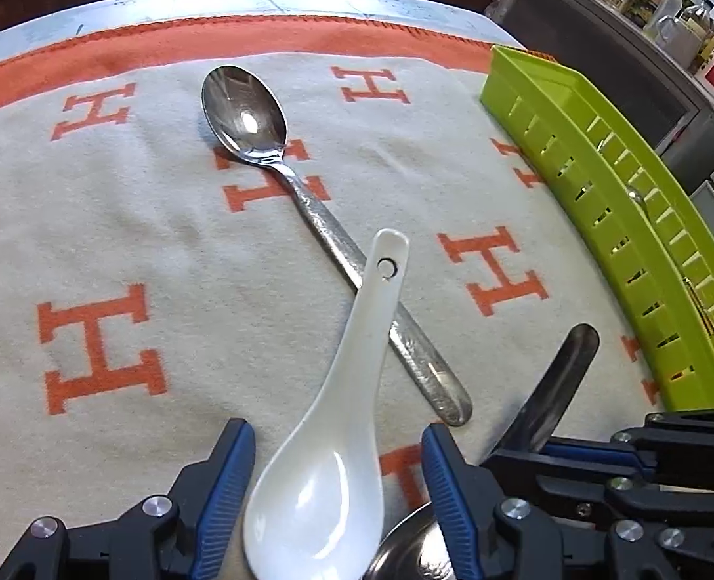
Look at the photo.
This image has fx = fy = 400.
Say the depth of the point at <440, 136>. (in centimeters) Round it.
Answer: That's 22 centimeters.
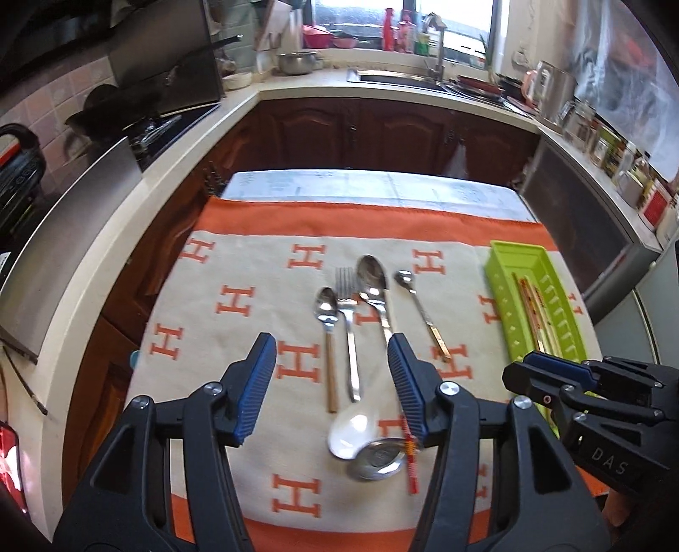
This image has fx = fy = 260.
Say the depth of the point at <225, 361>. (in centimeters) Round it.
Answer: That's 25 centimeters.
